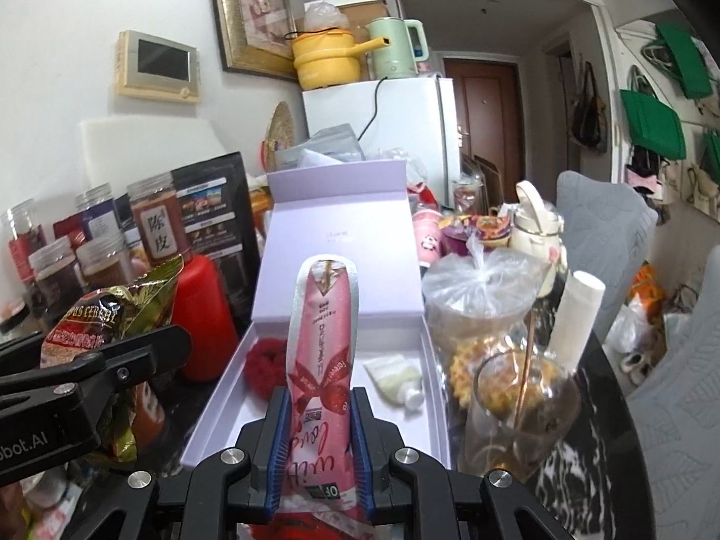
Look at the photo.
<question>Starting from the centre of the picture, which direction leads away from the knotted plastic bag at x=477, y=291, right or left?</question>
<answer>left</answer>
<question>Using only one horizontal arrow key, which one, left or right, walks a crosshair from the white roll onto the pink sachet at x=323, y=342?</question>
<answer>left</answer>
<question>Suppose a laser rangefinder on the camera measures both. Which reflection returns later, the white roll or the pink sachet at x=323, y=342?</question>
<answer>the white roll</answer>
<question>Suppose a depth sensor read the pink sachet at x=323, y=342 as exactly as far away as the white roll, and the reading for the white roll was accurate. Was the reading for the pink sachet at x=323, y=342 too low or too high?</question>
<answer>too high</answer>
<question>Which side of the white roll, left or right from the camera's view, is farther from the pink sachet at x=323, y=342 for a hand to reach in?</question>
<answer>right</answer>
